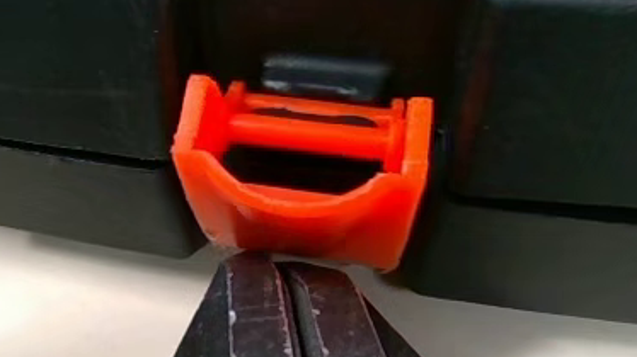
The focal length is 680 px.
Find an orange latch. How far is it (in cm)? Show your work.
Location: (360, 225)
Edge pixels: (175, 160), (422, 186)
Size in the image = sqrt((422 - 175)^2 + (186 - 160)^2) = 248 px
Real size ≈ 2.8 cm
Depth = focal length * real size / size in the image = 680 * 2.8 / 248 = 7.7 cm
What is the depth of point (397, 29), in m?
0.08
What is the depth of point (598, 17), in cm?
6.2
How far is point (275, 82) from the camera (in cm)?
8.2
